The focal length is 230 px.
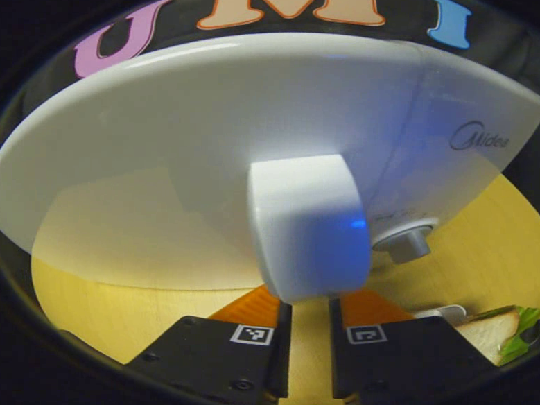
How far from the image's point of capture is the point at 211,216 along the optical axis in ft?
0.297

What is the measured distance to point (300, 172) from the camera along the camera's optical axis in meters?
0.061

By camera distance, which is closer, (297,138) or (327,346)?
(297,138)

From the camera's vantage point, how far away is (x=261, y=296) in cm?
11.6

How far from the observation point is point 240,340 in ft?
0.234

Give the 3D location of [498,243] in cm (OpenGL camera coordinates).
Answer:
(32.4, -7.2, -18.6)

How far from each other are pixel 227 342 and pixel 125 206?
7.6 cm

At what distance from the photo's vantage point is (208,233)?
0.334 feet

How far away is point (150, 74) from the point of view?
3.8 centimetres

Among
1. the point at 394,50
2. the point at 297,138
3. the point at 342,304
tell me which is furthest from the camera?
the point at 342,304

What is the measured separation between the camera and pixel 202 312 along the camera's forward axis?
19.3 cm

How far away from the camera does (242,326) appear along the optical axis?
0.083 meters

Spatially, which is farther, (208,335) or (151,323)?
(151,323)

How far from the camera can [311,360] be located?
15.6cm

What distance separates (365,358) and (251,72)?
0.335ft

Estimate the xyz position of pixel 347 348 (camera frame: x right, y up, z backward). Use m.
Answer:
(0.025, -0.062, -0.062)

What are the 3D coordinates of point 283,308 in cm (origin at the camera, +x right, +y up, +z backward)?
(0.4, -6.1, -10.1)

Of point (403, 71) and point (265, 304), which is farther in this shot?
point (265, 304)

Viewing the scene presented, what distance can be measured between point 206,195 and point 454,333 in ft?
0.386

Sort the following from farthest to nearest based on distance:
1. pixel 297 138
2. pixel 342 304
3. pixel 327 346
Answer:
pixel 327 346 → pixel 342 304 → pixel 297 138

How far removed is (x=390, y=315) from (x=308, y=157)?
0.091m

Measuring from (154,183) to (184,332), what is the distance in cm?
6.9

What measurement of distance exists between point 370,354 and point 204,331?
67mm
